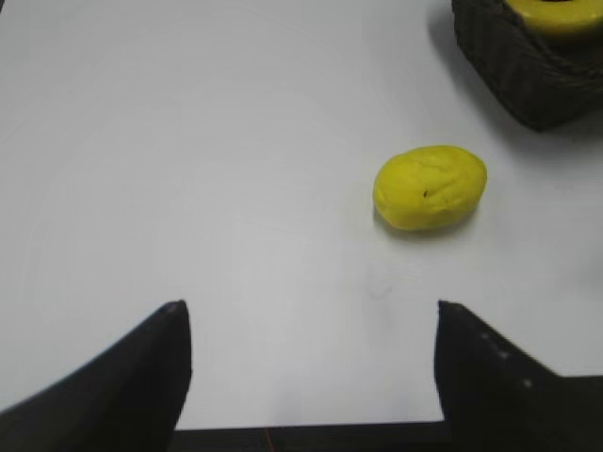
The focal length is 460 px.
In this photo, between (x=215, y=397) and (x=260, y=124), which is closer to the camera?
(x=215, y=397)

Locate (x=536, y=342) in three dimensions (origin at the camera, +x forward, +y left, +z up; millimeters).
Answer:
(315, -157, -87)

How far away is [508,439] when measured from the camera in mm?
81

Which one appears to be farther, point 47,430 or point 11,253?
point 11,253

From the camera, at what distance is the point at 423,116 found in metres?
0.396

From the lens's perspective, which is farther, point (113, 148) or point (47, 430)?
point (113, 148)

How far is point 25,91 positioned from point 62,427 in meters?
0.452

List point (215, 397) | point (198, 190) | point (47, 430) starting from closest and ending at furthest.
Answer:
point (47, 430)
point (215, 397)
point (198, 190)

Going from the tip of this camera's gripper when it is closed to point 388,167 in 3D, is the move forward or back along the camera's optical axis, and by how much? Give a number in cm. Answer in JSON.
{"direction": "forward", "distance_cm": 20.2}

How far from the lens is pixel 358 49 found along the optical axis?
1.417 feet

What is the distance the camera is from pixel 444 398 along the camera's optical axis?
0.112 meters

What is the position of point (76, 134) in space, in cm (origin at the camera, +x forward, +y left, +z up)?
(40.9, 19.9, 6.9)

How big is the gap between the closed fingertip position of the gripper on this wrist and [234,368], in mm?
218

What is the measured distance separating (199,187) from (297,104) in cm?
11.4

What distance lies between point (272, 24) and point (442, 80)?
0.172 meters

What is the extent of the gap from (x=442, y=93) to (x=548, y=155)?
100 millimetres

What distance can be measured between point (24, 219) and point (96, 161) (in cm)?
7.2

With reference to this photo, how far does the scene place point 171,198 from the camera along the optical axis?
1.236ft

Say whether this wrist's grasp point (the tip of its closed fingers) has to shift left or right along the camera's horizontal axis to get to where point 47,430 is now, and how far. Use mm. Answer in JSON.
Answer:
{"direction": "left", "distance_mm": 38}

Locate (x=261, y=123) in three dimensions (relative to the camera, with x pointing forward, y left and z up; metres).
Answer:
(0.403, 0.037, 0.078)

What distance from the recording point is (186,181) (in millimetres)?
383

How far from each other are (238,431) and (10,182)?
0.912ft

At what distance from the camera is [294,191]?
37.4cm

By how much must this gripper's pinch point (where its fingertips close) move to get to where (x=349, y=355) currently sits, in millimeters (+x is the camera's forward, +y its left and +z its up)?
(198, -28, -65)

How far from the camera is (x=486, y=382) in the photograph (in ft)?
0.293

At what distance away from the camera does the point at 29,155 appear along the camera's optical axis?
0.402 meters

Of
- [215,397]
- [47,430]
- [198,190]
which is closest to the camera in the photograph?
[47,430]
